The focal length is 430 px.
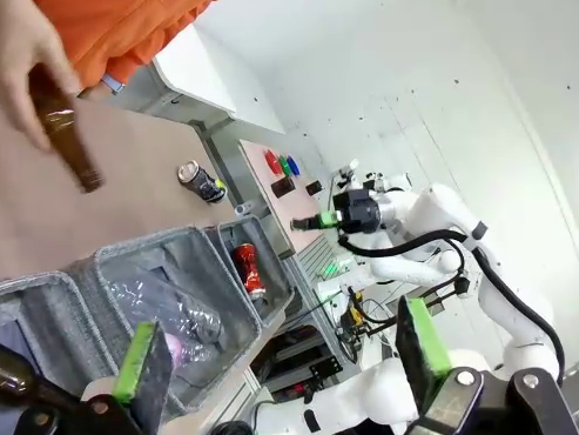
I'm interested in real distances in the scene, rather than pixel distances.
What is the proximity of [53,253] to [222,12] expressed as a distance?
81.30 inches

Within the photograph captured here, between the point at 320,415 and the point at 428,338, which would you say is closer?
the point at 428,338

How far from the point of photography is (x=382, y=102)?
3.235 metres

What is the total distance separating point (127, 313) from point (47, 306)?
0.174m

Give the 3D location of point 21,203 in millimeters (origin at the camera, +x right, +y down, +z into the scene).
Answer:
(-345, -16, 475)

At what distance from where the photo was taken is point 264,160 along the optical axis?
7.303 feet

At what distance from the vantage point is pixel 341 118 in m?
3.320

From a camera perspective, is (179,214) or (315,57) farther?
(315,57)

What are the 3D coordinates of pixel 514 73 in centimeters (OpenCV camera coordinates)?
(178.2, -110.6, 288.4)

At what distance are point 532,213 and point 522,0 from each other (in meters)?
1.666

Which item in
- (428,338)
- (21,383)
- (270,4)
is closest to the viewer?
(428,338)

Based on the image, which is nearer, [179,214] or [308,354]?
[179,214]

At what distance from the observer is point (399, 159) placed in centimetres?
326.9

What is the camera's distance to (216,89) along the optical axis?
5.769ft

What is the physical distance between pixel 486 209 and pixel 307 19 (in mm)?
2006

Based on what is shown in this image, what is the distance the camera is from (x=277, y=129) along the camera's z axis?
108.58 inches

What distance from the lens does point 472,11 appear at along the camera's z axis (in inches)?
114.89

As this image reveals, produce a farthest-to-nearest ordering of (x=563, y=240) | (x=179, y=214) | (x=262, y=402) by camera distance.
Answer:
1. (x=563, y=240)
2. (x=262, y=402)
3. (x=179, y=214)

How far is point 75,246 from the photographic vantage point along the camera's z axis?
0.539 m

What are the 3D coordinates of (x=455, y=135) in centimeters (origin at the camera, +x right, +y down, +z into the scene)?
(131.2, -63.4, 315.0)

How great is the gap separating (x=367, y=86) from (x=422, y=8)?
2.656ft

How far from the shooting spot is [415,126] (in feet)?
10.519

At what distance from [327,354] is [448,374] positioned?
83.81 inches
